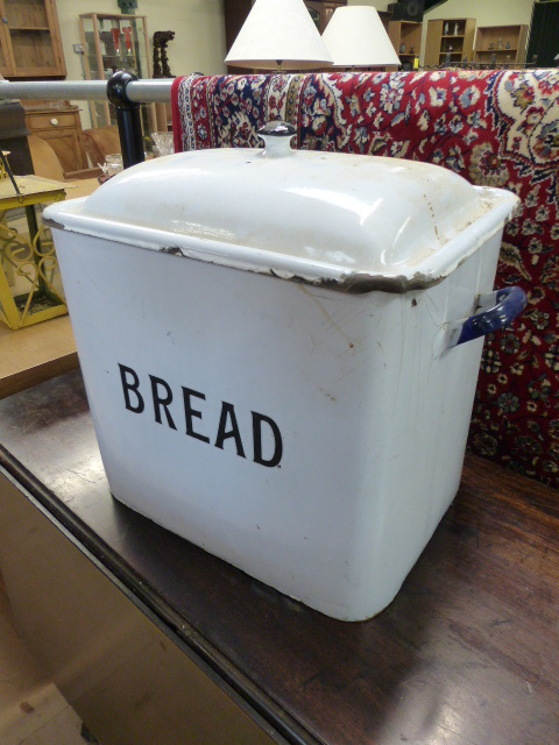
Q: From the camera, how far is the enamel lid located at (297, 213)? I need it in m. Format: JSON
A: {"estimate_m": 0.637}
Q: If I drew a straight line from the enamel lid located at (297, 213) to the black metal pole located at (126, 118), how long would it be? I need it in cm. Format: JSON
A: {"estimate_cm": 63.9}
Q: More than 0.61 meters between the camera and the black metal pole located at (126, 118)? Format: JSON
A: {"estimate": true}
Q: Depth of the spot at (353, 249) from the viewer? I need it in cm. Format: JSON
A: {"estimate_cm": 61.5}
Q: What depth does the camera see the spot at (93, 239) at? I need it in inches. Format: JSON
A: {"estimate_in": 28.8}
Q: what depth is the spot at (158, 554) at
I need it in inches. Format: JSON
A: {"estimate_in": 33.8}
